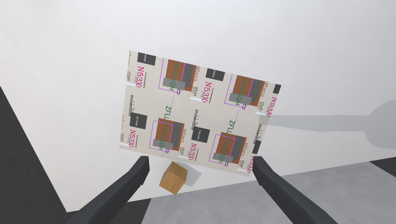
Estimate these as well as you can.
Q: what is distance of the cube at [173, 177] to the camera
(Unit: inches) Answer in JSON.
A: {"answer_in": 13.6}
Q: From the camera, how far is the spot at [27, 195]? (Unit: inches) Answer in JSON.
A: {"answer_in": 58.6}
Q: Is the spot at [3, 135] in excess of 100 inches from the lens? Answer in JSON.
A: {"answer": false}
